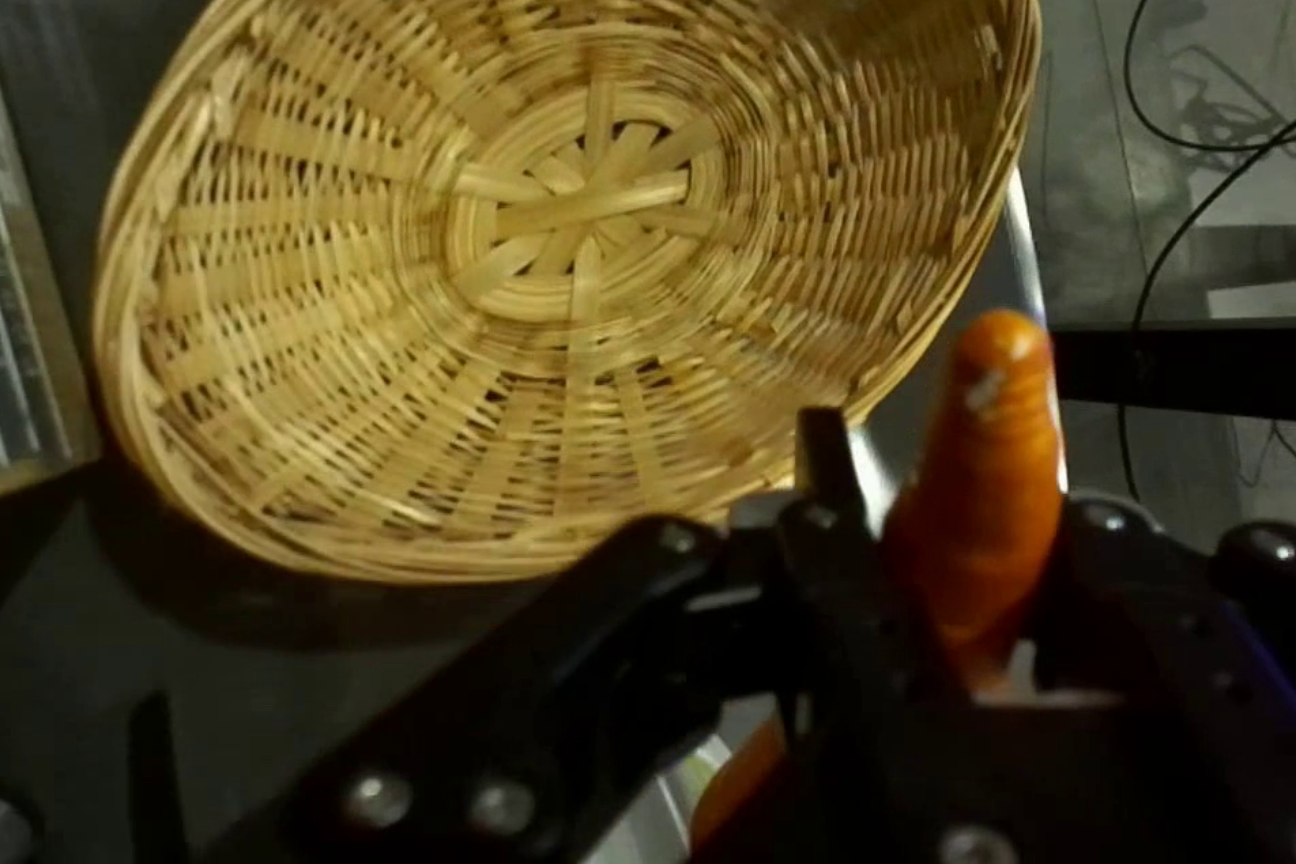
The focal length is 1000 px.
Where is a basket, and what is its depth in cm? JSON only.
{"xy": [557, 199], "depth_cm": 29.7}
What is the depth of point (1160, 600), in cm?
10.3
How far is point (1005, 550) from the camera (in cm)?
12.2
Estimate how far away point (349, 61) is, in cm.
25.4
